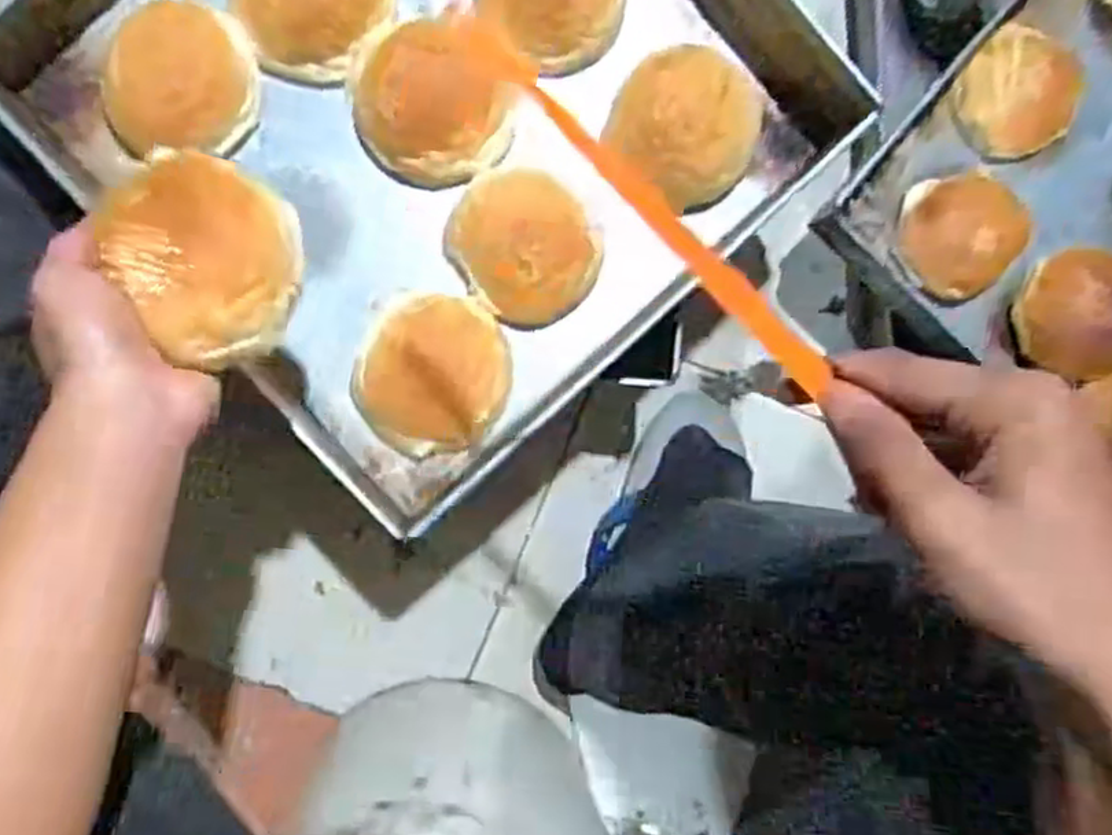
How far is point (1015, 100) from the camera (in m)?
0.719
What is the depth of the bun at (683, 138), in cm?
62.3
